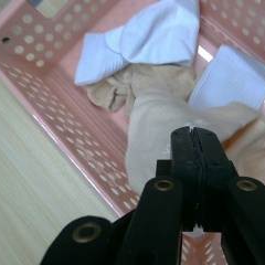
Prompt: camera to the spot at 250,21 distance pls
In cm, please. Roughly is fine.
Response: 22 cm.

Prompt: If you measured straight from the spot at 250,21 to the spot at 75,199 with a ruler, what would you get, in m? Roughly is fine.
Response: 0.26 m.

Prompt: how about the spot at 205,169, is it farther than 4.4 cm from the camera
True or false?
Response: True.

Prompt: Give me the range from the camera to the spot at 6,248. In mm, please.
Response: 301 mm.

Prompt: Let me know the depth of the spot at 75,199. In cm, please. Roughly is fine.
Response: 28 cm.

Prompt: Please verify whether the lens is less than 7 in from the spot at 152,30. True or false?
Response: False.

